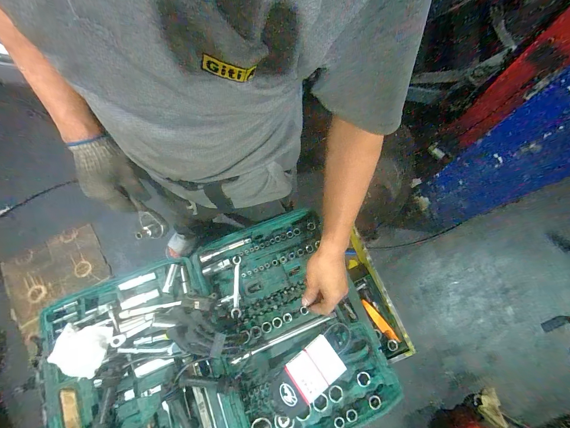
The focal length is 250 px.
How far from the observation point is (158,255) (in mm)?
1363

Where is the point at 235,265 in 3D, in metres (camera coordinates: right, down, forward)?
(-0.117, 0.121, 0.601)

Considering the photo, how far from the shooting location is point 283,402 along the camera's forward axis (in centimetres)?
49.9

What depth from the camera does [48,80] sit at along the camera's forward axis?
0.366m

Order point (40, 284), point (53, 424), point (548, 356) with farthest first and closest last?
point (40, 284) → point (548, 356) → point (53, 424)

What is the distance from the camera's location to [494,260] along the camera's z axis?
1.371m

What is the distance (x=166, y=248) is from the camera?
1.365 metres

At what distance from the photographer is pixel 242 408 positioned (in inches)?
19.91

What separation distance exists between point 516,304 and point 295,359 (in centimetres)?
139.7

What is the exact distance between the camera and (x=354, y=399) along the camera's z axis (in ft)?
1.717

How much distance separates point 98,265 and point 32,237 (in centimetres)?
42.5

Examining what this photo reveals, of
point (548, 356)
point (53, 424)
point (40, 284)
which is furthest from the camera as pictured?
point (40, 284)

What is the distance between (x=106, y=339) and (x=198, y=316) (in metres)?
0.214

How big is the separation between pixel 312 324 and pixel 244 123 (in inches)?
17.73

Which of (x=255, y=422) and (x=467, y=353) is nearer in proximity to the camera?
(x=255, y=422)

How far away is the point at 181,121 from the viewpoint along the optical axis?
29.7cm

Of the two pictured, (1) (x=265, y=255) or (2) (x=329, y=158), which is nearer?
(2) (x=329, y=158)

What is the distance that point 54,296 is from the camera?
4.297ft

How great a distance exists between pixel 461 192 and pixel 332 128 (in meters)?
1.052

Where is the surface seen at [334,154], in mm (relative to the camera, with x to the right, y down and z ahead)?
(84, -101, 434)

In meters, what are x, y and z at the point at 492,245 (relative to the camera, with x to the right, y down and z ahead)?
(1.151, 0.172, 1.417)

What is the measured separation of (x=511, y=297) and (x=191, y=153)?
169.1cm
